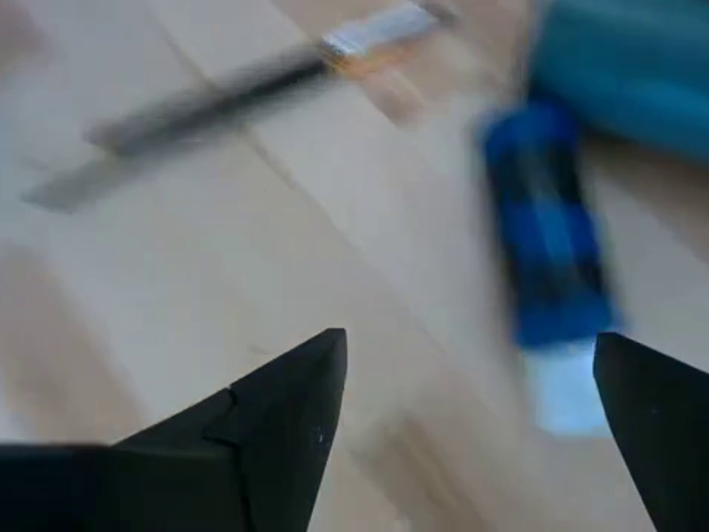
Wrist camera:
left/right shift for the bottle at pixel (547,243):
Right 2.4 cm
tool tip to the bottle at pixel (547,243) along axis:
3.8 cm
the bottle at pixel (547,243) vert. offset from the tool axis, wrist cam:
Up 1.3 cm
